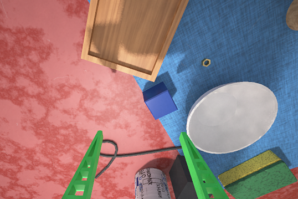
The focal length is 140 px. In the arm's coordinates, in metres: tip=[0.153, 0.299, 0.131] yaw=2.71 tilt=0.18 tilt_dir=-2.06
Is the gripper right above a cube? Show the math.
Cube: pixel (159, 101)
Spot straight below the gripper: (137, 95)
Error right in the picture ≈ 0.027 m
Error up in the picture ≈ 0.008 m (measured parallel to the ground, though from here the point appears below the landing spot)
Picture right, in the arm's axes = (cos(yaw), sin(yaw)) = (cos(2.71), sin(2.71)) = (-0.908, 0.418)
Picture up, in the arm's axes = (-sin(yaw), cos(yaw)) = (-0.418, -0.908)
Move = error right × picture right + error up × picture up = 0.027 × (-0.908, 0.418) + 0.008 × (-0.418, -0.908) = (-0.028, 0.004) m
Goal = tip + move = (0.153, 0.299) + (-0.028, 0.004) = (0.125, 0.303) m
Distance to move = √((-0.028)² + 0.004²) = 0.028 m
Lined up (within 0.02 m)? 0.028 ≥ 0.02, so no
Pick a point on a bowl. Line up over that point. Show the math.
Bowl: pixel (231, 117)
Spot straight below the gripper: (137, 95)
Error right in the picture ≈ 0.154 m
Error up in the picture ≈ -0.035 m
Picture right, in the arm's axes = (cos(yaw), sin(yaw)) = (cos(2.71), sin(2.71)) = (-0.908, 0.418)
Picture up, in the arm's axes = (-sin(yaw), cos(yaw)) = (-0.418, -0.908)
Move = error right × picture right + error up × picture up = 0.154 × (-0.908, 0.418) + (-0.035) × (-0.418, -0.908) = (-0.125, 0.096) m
Goal = tip + move = (0.153, 0.299) + (-0.125, 0.096) = (0.028, 0.395) m
Distance to move = √((-0.125)² + 0.096²) = 0.158 m
Already lined up (within 0.02 m)? 0.158 ≥ 0.02, so no
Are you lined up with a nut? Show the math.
Nut: pixel (204, 60)
Spot straight below the gripper: (137, 95)
Error right in the picture ≈ 0.088 m
Error up in the picture ≈ 0.055 m
Picture right, in the arm's axes = (cos(yaw), sin(yaw)) = (cos(2.71), sin(2.71)) = (-0.908, 0.418)
Picture up, in the arm's axes = (-sin(yaw), cos(yaw)) = (-0.418, -0.908)
Move = error right × picture right + error up × picture up = 0.088 × (-0.908, 0.418) + 0.055 × (-0.418, -0.908) = (-0.103, -0.013) m
Goal = tip + move = (0.153, 0.299) + (-0.103, -0.013) = (0.050, 0.286) m
Distance to move = √((-0.103)² + (-0.013)²) = 0.104 m
Lined up (within 0.02 m)? 0.104 ≥ 0.02, so no
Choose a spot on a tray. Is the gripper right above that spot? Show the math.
Tray: pixel (131, 34)
Spot straight below the gripper: (137, 95)
Error right in the picture ≈ -0.010 m
Error up in the picture ≈ 0.086 m
Picture right, in the arm's axes = (cos(yaw), sin(yaw)) = (cos(2.71), sin(2.71)) = (-0.908, 0.418)
Picture up, in the arm's axes = (-sin(yaw), cos(yaw)) = (-0.418, -0.908)
Move = error right × picture right + error up × picture up = -0.010 × (-0.908, 0.418) + 0.086 × (-0.418, -0.908) = (-0.027, -0.082) m
Goal = tip + move = (0.153, 0.299) + (-0.027, -0.082) = (0.126, 0.217) m
Distance to move = √((-0.027)² + (-0.082)²) = 0.086 m
Lined up (within 0.02 m)? 0.086 ≥ 0.02, so no
